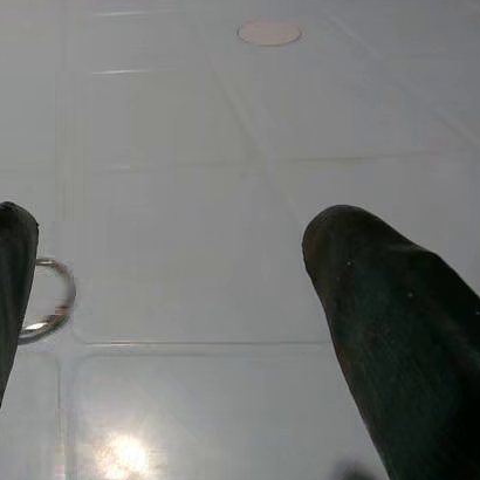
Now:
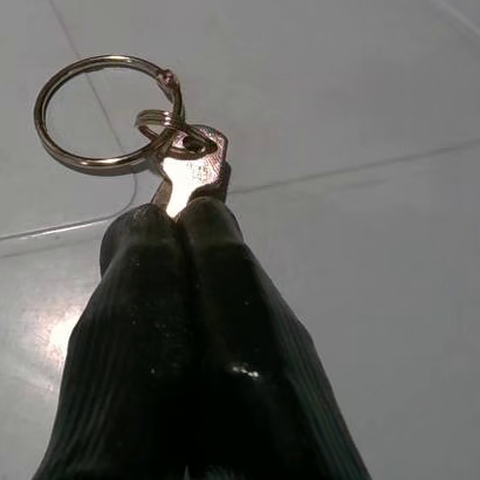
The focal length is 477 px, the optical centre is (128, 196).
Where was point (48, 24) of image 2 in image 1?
[50, 207]
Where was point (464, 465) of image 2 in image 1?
out of view
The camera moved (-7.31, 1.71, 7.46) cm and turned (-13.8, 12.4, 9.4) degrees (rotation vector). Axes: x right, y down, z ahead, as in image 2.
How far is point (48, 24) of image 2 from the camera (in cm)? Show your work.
Match in image 1: (50, 207)
Lens distortion: small
Without the rotation = (50, 207) rotated by (13.8, -12.4, -9.4) degrees = (-71, 110)
Shift in x = -71 − 48 = -119 px
Pixels from centre = -71 − 128 = -199 px
Depth = (focal length × move right − pixels from centre × move ahead) / shift = (477 × (-7.31) − (-199) × 7.46) / (-119) = (-3486.87 − (-1484.54)) / (-119) = -2002.33 / (-119) = 16.8 cm
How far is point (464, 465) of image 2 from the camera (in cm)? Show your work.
Match in image 1: out of view, so can't triangulate
Depth ≈ 8.8 cm
